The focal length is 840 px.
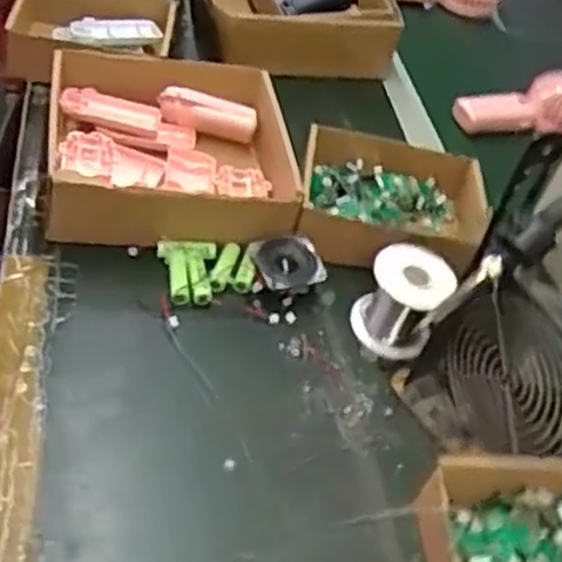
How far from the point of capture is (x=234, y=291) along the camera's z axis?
0.67 m

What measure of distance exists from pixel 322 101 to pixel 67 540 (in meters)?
0.62

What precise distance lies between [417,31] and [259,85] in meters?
0.47

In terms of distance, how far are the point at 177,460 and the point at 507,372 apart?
230 millimetres

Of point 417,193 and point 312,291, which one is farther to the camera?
point 417,193

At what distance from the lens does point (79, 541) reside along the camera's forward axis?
20.10 inches

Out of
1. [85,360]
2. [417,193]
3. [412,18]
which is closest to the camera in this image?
[85,360]

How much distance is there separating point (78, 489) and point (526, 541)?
285mm

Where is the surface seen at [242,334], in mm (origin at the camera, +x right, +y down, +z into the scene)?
(-30, 41, 648)

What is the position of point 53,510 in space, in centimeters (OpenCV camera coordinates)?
(-14.3, 14.4, 52.2)

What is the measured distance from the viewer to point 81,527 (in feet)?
1.70

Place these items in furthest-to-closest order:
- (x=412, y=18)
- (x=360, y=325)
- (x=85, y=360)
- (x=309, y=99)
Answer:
(x=412, y=18)
(x=309, y=99)
(x=360, y=325)
(x=85, y=360)

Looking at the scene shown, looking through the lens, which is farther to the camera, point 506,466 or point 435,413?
point 435,413

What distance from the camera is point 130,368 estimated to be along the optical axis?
2.007ft

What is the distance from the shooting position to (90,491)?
0.54 metres

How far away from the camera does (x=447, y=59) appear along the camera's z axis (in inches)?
48.91

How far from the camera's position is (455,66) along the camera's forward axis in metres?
1.25

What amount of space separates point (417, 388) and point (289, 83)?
1.435 ft

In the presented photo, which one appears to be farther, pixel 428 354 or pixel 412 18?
pixel 412 18

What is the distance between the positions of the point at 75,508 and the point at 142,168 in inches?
12.72

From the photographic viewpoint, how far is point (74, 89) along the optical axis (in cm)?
77.6

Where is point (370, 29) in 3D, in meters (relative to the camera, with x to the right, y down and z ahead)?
(0.096, -0.273, 0.912)

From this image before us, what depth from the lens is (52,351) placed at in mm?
605
